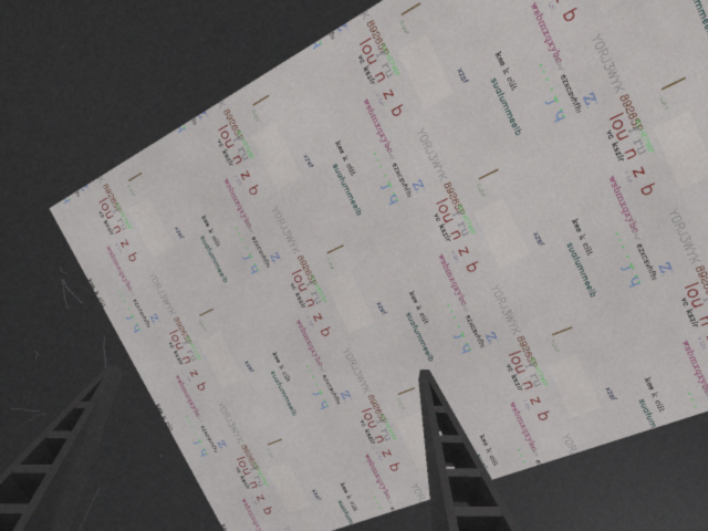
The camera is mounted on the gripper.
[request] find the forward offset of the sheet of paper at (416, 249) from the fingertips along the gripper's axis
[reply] Around 8.1cm to go.
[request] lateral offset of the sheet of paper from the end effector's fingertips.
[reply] My estimate is 5.2cm to the right.
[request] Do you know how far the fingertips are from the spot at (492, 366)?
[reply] About 11.6cm from the spot at (492, 366).
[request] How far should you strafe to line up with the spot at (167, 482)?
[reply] From here, 7.6cm to the left.
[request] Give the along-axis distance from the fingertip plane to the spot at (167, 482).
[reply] 4.0cm or so.
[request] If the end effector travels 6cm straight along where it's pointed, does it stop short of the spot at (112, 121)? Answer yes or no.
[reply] yes
